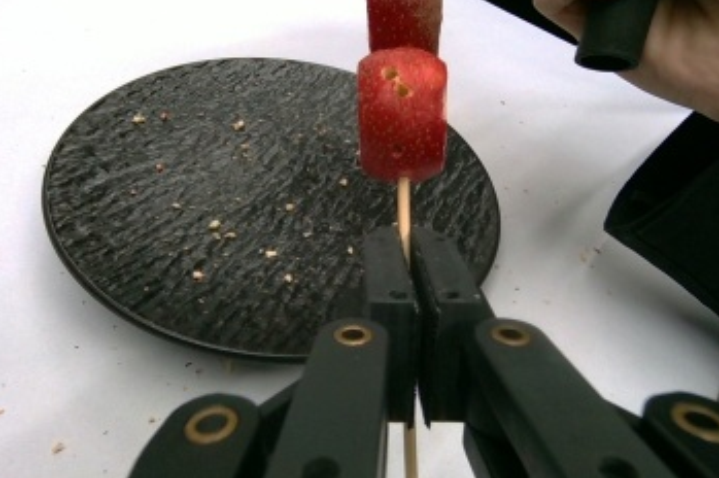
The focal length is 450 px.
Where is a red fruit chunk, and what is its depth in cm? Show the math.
Position in the image: (402, 73)
Opposite edges: (402, 48), (402, 176)
Size in the image = 176 - 48 = 128 px
Physical size ≈ 2.6 cm
Depth = focal length * physical size / size in the image = 450 * 2.6 / 128 = 9.1 cm
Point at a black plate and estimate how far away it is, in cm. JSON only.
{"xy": [219, 141], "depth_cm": 23.8}
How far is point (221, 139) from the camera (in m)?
0.240
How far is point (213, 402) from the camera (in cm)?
6.1
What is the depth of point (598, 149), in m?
0.328
